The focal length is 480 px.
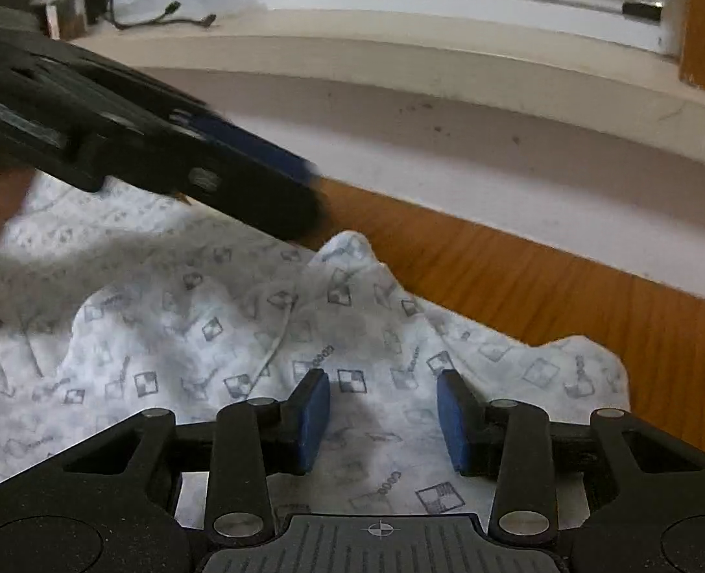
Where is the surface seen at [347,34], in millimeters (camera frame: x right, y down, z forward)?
(-4, -141, 246)

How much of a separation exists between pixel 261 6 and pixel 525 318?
0.377 m

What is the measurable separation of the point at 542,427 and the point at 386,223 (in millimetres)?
216

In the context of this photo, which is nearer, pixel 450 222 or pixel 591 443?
pixel 591 443

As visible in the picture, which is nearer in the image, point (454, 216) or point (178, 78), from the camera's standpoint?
point (454, 216)

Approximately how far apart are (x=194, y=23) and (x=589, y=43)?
0.318 meters

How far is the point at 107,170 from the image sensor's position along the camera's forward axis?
11.4 cm

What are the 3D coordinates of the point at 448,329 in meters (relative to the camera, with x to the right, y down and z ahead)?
(0.035, 0.016, 0.177)

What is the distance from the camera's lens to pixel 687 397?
0.559 feet

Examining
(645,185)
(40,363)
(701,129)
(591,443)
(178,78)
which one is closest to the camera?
(591,443)

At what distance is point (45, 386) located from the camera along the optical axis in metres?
0.172

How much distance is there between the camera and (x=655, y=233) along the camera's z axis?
22.5 centimetres

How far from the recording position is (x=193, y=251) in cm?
23.8

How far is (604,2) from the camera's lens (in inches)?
9.88

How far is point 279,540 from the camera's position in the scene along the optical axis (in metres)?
0.055

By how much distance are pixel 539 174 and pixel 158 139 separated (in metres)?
0.208

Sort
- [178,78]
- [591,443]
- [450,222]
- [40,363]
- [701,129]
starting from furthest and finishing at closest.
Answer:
[178,78], [450,222], [40,363], [701,129], [591,443]

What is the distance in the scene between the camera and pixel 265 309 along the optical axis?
17.3cm

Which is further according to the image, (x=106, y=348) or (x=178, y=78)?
(x=178, y=78)

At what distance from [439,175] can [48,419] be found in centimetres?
25.4

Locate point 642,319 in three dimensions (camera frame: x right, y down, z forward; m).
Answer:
(0.143, 0.017, 0.210)

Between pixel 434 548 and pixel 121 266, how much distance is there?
23.3 cm

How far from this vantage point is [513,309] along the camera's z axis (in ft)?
0.735
